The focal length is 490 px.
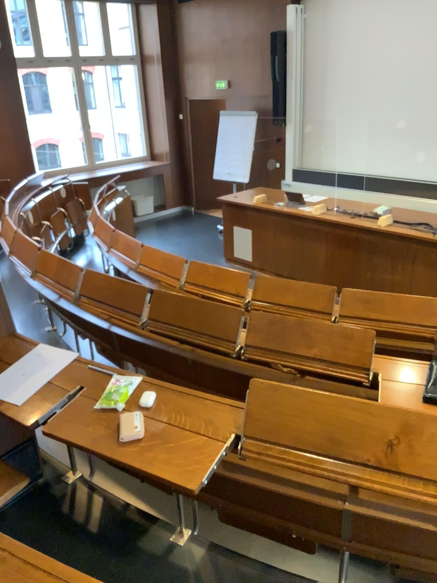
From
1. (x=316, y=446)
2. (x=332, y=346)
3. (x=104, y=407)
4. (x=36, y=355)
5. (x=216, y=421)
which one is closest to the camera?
(x=316, y=446)

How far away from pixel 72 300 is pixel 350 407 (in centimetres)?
224

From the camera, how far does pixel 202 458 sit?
1.34 metres

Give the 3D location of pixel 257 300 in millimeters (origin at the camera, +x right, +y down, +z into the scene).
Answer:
(253, 99, 3105)

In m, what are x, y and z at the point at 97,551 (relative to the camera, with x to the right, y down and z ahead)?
(-0.48, 1.06, 1.94)

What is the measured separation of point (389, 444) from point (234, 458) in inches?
17.3

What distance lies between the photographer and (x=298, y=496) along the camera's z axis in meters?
1.50

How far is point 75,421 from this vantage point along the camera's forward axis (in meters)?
1.52

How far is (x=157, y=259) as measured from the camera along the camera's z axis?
3.79 meters

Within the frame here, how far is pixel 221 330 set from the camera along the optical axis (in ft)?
7.64

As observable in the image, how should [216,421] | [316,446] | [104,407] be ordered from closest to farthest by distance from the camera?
[316,446]
[216,421]
[104,407]

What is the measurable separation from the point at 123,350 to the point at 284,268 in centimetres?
119

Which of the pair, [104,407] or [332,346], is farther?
[332,346]

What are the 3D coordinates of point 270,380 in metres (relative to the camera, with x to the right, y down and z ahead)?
(0.24, 0.42, 2.15)

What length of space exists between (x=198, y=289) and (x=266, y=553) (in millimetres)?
1747

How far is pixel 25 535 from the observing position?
193 cm

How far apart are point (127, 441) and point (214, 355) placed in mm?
1059

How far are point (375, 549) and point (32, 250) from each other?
2930 millimetres

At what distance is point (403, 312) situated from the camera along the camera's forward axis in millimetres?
2748

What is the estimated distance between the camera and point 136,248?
13.2 ft

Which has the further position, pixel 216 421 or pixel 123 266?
pixel 123 266

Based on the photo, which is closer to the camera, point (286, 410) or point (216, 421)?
point (286, 410)

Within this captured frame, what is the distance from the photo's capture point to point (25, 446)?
202 centimetres
